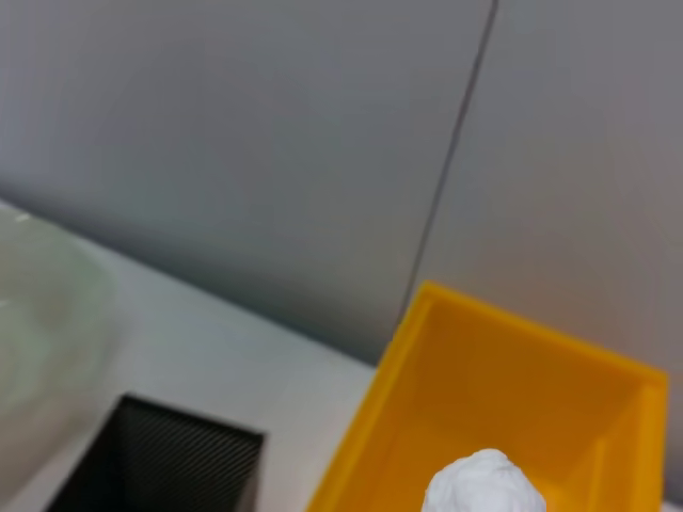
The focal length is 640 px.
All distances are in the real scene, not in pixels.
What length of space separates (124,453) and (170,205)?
216mm

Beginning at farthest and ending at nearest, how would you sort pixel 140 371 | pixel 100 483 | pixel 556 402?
1. pixel 140 371
2. pixel 556 402
3. pixel 100 483

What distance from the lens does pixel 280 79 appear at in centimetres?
38.6

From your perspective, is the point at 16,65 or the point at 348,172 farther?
the point at 16,65

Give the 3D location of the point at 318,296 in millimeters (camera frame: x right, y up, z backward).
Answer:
(-23, -29, -485)

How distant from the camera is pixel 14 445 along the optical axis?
0.386 m

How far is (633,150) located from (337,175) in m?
0.172

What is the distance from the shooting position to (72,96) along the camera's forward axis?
457mm

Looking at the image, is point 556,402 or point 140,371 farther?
point 140,371

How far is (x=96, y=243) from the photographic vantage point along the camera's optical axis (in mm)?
544

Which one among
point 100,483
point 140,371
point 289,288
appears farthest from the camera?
point 289,288

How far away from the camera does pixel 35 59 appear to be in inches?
17.67

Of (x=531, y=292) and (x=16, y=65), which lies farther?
(x=16, y=65)

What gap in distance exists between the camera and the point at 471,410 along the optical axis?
0.422 meters

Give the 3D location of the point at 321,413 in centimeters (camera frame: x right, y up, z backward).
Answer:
(-1.8, -10.5, -43.5)

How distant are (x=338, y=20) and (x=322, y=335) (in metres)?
0.247

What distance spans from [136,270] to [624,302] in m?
0.353

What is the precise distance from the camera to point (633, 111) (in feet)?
1.066

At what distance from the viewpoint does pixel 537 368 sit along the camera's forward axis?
38.4 cm

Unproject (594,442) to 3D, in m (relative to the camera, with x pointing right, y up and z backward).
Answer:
(0.149, -0.112, -0.394)

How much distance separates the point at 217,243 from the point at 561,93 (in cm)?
27.2

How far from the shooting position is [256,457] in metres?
0.297

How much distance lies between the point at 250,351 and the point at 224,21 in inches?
8.75
